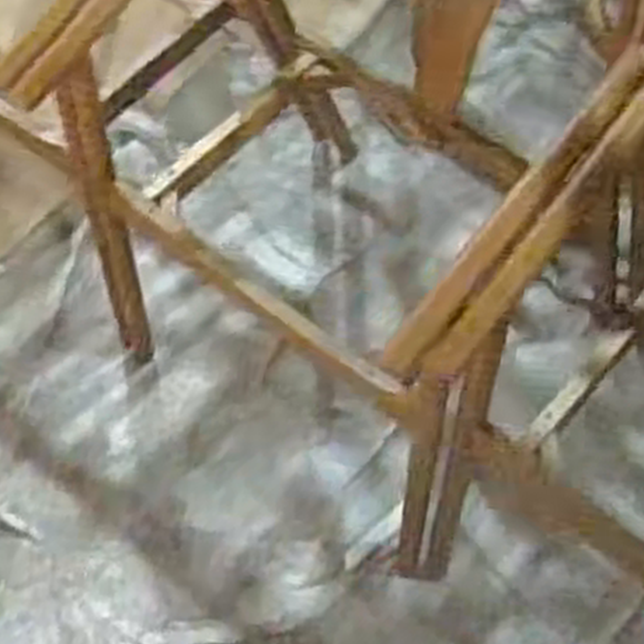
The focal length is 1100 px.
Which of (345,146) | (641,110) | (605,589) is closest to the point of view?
(641,110)

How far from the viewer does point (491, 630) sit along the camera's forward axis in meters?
1.438

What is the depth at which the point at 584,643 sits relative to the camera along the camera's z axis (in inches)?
56.42

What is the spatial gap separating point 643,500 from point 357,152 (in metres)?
0.698

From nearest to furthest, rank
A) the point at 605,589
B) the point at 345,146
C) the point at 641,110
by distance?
the point at 641,110 < the point at 605,589 < the point at 345,146

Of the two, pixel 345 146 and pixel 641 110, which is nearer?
pixel 641 110

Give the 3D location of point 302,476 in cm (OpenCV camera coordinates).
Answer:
(-2.9, 21.5, 157.5)

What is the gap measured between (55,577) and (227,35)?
0.970 m

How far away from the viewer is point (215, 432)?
159.4cm

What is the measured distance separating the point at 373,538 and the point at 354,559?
4.0 cm

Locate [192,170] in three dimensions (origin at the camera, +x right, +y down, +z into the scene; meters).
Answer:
(-0.163, -0.191, 1.373)

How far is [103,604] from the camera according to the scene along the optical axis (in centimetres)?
151.2

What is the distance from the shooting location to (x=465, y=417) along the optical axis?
3.805ft

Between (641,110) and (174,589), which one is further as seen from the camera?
(174,589)

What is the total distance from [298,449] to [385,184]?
0.445 metres

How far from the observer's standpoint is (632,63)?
3.346 feet

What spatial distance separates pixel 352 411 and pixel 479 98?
64.1 centimetres

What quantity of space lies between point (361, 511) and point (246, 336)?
1.007 feet

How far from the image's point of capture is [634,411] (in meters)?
1.532

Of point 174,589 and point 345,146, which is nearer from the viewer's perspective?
point 174,589

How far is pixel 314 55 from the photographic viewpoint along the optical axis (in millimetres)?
1476

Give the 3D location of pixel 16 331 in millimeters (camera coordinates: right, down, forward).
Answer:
(-468, 14, 1676)

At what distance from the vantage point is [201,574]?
1.495m
